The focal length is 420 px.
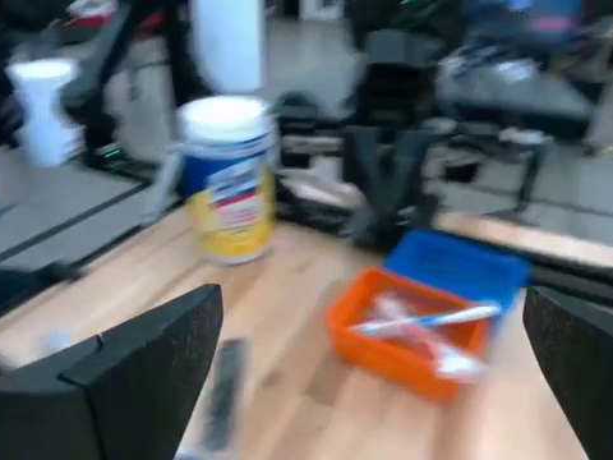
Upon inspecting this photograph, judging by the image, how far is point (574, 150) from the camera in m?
3.484

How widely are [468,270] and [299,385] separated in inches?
10.87

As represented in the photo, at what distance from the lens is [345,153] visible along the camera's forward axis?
349 millimetres

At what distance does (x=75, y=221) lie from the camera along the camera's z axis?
228.3cm

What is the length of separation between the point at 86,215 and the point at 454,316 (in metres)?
2.341

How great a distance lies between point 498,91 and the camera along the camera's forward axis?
94.4cm

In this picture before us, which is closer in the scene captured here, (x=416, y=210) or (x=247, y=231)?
(x=247, y=231)

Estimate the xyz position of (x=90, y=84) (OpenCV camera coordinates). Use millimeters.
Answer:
(-398, -268, 795)

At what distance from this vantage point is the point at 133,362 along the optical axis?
0.071 meters

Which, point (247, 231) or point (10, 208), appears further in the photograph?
point (10, 208)

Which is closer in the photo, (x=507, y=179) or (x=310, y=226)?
(x=310, y=226)

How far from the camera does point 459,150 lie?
35.5 centimetres

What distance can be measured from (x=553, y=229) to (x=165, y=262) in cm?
243.7

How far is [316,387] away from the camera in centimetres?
42.5

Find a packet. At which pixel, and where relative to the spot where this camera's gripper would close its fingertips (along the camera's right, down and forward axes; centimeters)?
(419, 318), offset (10.2, 7.6, 32.7)

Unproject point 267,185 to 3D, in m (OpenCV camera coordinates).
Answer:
(-0.053, -0.061, 0.579)

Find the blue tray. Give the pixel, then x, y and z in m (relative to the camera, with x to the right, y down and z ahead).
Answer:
(459, 261), at (0.208, 0.043, 0.553)

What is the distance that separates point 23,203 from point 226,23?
261.1 centimetres

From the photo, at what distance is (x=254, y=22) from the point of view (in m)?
4.113
